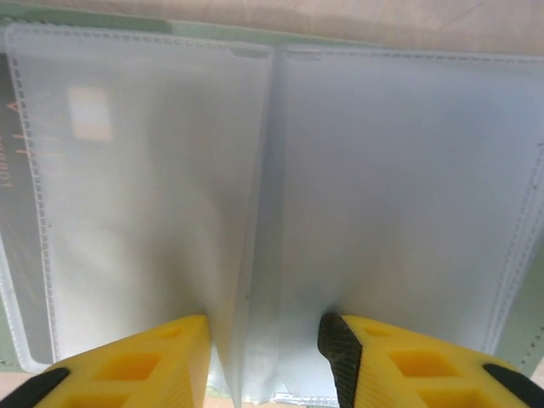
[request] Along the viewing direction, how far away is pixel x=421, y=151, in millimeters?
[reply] Roughly 72 mm.
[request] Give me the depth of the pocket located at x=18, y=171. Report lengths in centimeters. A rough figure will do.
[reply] Roughly 8 cm.
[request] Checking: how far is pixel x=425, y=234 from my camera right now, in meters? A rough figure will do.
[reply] Roughly 0.08 m.
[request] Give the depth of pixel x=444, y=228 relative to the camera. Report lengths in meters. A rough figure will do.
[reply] Roughly 0.08 m.
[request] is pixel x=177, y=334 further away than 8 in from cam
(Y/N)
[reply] N.
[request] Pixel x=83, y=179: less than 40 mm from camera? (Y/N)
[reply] N.
